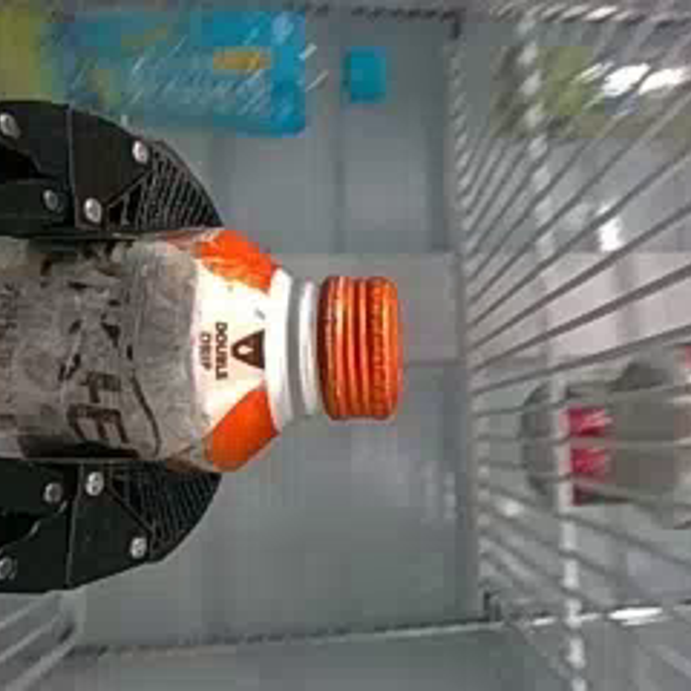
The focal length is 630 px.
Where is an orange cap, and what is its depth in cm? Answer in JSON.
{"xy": [361, 303], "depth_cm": 15.7}
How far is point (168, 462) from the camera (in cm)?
15.1
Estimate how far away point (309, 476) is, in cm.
46.6
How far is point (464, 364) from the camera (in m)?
0.478
